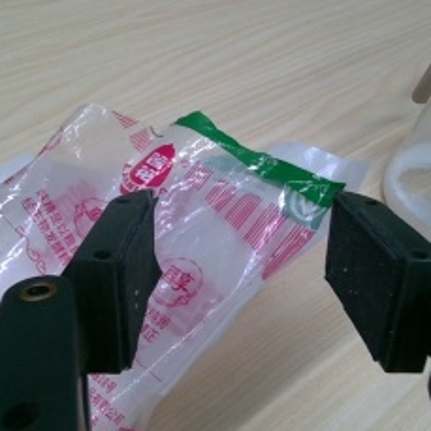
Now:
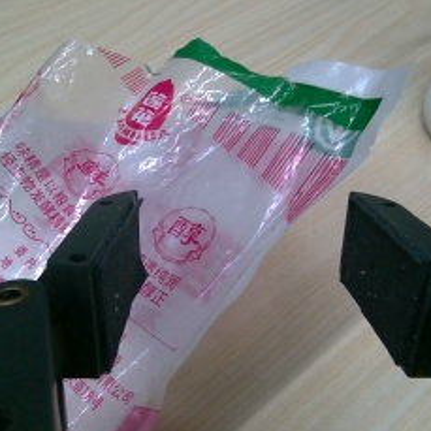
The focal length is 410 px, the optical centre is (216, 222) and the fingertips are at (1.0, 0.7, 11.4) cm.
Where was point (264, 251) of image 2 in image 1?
[241, 302]
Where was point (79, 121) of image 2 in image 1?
[91, 172]
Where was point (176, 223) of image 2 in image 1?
[168, 270]
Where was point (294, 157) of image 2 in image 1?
[272, 223]
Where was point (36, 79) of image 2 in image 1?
[58, 135]
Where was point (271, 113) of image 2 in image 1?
[256, 184]
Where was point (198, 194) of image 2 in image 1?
[189, 247]
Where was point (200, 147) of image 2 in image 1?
[193, 206]
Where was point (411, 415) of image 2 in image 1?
out of view
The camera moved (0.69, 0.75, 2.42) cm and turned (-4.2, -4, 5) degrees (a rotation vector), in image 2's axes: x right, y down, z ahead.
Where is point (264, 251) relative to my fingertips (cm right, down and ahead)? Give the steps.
Match in image 1: (241, 302)
Lens distortion: small
Without the rotation = (241, 302) rotated by (4.2, 4, -5) degrees = (275, 268)
Shift in y = 268 - 251 = 17 px
Pixels from centre = 268 - 222 = 46 px
Depth = (focal length * move down - pixels from centre * move ahead) / shift = (410 * 0.75 - 46 * 2.42) / 17 = (307.5 - 111.32) / 17 = 196.18 / 17 = 11.5 cm
Right of the camera = (x - centre x) * depth / focal length = (264 - 216) * 11.5 / 410 = 1.3 cm
Down from the camera = (y - centre y) * depth / focal length = (251 - 222) * 11.5 / 410 = 0.8 cm
From the fingertips = (right, down, depth) - fingertips = (1.3, 0.8, 11.5) - (1.0, 0.7, 11.4) = (0.3, 0.1, 0.1) cm
Would closing now pinch that exact spot? yes
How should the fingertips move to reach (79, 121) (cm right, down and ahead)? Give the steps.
Match in image 1: (91, 172)
Lens distortion: small
Without the rotation = (91, 172) rotated by (4.2, 4, -5) degrees = (115, 152)
Shift in x = 115 - 79 = 36 px
Pixels from centre = 115 - 216 = -101 px
Depth = (focal length * move right - pixels from centre * move ahead) / shift = (410 * 0.69 - (-101) * 2.42) / 36 = (282.9 - (-244.42)) / 36 = 527.32 / 36 = 14.6 cm
Right of the camera = (x - centre x) * depth / focal length = (79 - 216) * 14.6 / 410 = -4.9 cm
Down from the camera = (y - centre y) * depth / focal length = (121 - 222) * 14.6 / 410 = -3.6 cm
From the fingertips = (right, down, depth) - fingertips = (-4.9, -3.6, 14.6) - (1.0, 0.7, 11.4) = (-5.9, -4.3, 3.2) cm
Would closing now pinch that exact spot? no
